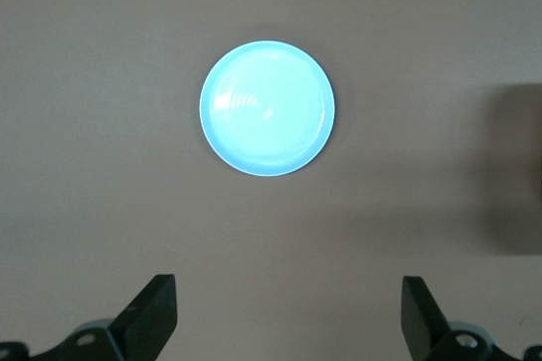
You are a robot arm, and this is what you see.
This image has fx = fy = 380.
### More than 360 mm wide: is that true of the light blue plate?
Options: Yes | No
No

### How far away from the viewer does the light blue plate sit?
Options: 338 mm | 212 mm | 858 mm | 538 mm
538 mm

